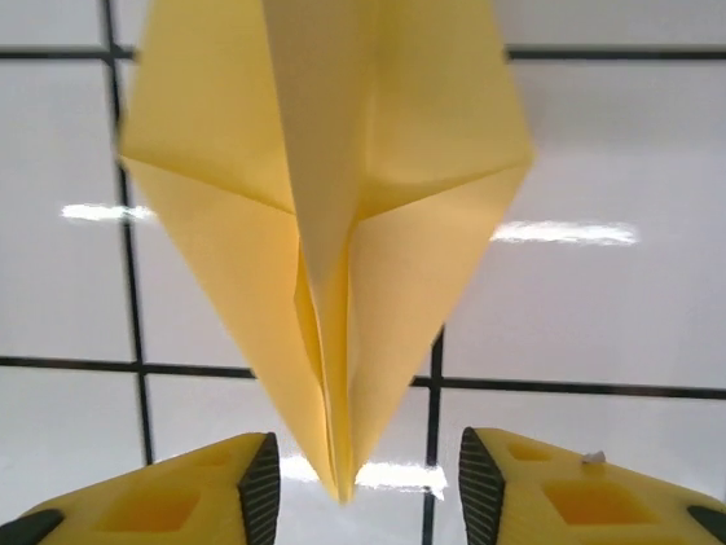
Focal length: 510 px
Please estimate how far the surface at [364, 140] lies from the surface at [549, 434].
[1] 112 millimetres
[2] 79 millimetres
1
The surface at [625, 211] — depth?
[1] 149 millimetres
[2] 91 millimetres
1
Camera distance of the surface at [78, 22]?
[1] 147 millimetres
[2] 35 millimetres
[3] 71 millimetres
1
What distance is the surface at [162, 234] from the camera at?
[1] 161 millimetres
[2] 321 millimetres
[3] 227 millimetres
1
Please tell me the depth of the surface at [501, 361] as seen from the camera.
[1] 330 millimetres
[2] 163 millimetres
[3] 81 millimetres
2
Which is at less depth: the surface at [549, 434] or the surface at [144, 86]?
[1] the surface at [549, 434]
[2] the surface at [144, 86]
2
